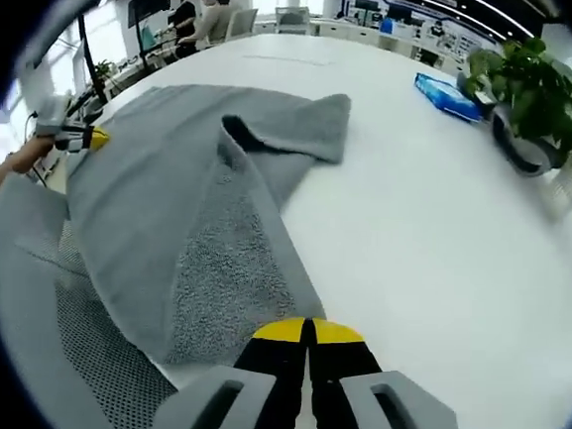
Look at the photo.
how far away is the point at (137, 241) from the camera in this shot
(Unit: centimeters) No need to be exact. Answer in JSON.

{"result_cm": 15}

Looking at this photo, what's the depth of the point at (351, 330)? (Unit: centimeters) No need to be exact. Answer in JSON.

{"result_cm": 8}

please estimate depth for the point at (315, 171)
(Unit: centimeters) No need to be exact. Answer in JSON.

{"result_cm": 19}

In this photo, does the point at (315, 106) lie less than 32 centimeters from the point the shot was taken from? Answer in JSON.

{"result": true}

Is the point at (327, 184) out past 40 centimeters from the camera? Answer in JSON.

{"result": false}

